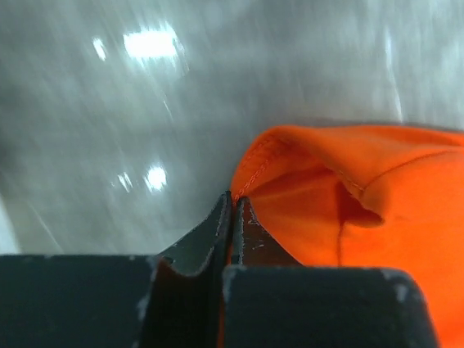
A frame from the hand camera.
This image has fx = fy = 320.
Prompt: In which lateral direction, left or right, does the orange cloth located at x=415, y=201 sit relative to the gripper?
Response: That's right.

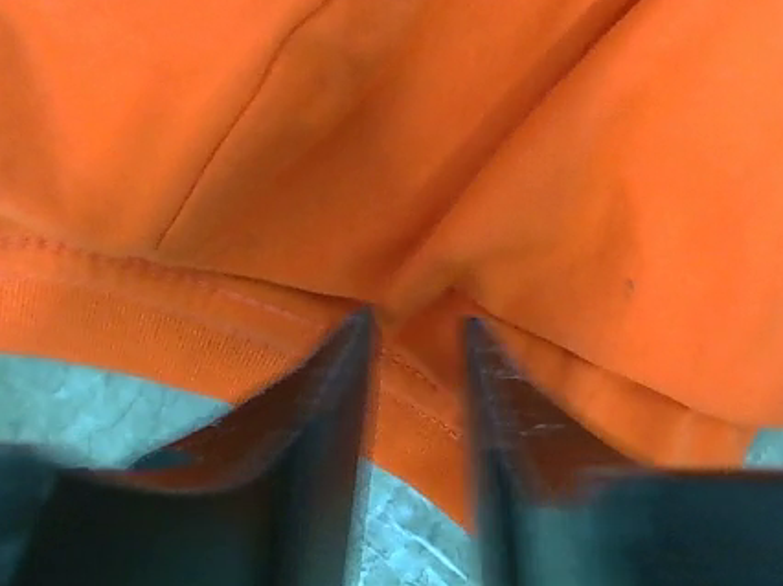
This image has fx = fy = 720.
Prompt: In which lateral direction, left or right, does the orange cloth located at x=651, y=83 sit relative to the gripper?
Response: That's right.

